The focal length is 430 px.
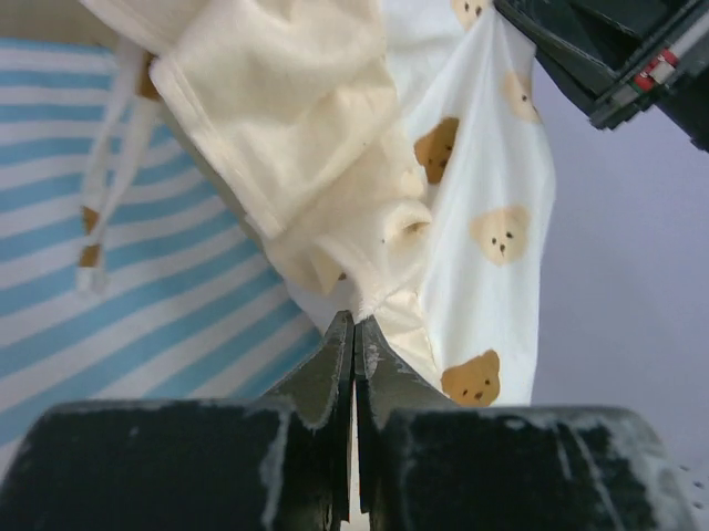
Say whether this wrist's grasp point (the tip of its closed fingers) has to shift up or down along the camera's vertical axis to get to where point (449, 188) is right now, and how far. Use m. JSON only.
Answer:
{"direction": "up", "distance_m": 0.059}

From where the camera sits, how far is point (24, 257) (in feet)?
0.94

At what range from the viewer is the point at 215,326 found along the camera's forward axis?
383 mm

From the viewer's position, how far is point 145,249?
0.38m

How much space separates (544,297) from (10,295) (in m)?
0.66

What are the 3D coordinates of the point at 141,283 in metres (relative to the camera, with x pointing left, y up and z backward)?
(0.182, -0.016, -0.356)

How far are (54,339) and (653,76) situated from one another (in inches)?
15.21

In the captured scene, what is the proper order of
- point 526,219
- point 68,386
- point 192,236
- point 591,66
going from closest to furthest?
1. point 591,66
2. point 526,219
3. point 68,386
4. point 192,236

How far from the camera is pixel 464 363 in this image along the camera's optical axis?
230mm

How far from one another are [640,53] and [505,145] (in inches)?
2.91

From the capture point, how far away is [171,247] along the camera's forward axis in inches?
15.82

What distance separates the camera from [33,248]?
291mm

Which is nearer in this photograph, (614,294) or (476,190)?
(476,190)

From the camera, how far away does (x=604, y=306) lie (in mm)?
644

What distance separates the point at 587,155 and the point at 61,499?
69.5cm

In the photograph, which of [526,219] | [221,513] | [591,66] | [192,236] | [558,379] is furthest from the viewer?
[558,379]

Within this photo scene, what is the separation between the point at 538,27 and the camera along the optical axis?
22.8 centimetres

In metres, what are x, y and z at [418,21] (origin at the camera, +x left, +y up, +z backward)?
(-0.028, 0.117, -0.207)

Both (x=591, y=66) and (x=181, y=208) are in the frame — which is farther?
(x=181, y=208)

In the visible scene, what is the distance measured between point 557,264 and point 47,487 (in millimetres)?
714

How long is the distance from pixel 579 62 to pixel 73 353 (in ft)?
1.20

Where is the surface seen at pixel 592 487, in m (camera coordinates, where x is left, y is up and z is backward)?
(-0.016, -0.015, -0.030)

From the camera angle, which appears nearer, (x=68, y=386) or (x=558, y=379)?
(x=68, y=386)

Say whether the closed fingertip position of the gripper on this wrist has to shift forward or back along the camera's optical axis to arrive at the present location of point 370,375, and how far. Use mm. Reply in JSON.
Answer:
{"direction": "back", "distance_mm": 60}

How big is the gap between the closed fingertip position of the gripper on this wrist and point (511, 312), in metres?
0.13

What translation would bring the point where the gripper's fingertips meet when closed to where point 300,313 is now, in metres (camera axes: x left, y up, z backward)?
(0.062, -0.033, -0.311)

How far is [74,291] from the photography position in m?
0.31
